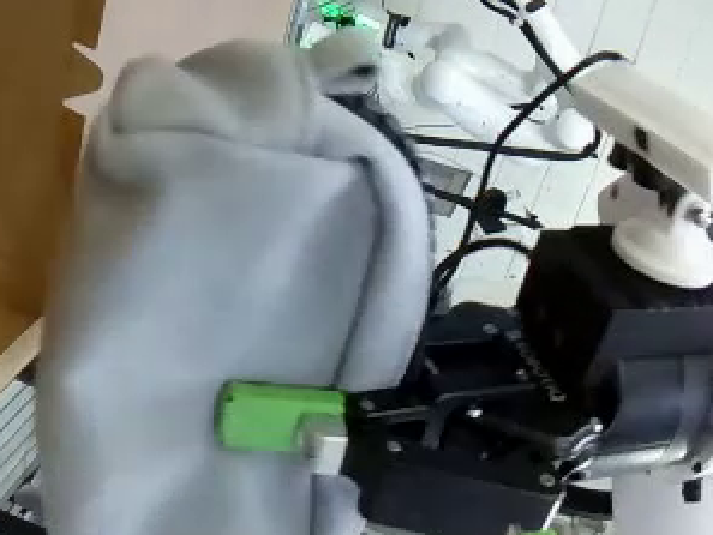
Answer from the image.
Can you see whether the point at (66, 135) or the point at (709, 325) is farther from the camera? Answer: The point at (66, 135)
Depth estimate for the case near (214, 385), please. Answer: 0.268 metres
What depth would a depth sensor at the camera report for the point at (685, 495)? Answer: 0.336 metres
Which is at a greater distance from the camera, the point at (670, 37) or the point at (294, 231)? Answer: The point at (670, 37)
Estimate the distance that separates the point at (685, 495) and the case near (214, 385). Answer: 0.202 metres
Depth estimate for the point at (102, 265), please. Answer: 0.248 metres
